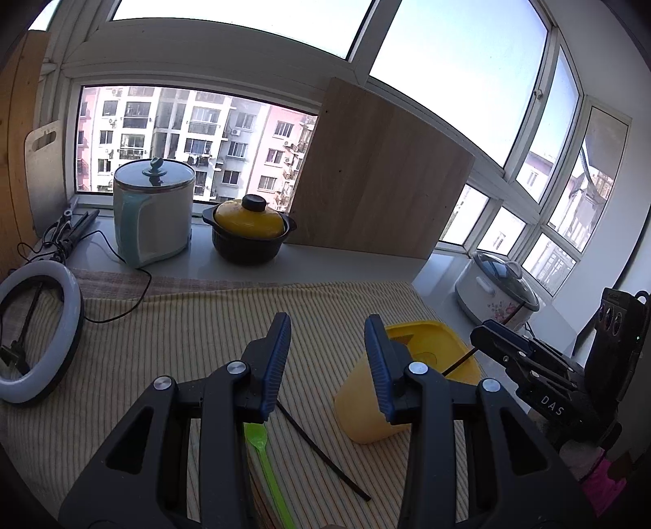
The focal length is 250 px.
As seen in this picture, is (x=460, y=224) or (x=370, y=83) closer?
(x=370, y=83)

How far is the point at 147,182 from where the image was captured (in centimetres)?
32.3

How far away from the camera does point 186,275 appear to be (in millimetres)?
405

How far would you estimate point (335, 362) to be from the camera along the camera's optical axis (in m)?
0.370

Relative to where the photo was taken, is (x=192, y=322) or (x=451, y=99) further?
(x=451, y=99)

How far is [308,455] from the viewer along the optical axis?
0.231 metres

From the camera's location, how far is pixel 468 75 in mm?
599

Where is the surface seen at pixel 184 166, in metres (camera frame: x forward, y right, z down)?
(0.429, -0.290, -0.185)

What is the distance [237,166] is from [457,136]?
73.5 centimetres

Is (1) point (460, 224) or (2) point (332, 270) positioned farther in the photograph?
(1) point (460, 224)

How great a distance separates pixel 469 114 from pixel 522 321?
730 millimetres

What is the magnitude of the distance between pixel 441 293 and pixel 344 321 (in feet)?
1.303

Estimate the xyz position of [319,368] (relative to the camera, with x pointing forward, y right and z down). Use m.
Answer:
(0.350, -0.011, 0.168)

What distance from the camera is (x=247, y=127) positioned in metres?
0.526

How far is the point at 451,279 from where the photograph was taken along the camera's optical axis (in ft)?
2.690

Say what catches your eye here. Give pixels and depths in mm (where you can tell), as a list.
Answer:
- black chopstick [325,457]: 232 mm
- yellow lid [248,232]: 450 mm
- container [358,419]: 245 mm
- white-teal cooker [153,212]: 331 mm
- ring light [37,330]
- green plastic spoon [265,456]: 211 mm

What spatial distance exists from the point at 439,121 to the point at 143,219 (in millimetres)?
834

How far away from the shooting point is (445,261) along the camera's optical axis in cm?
93.9
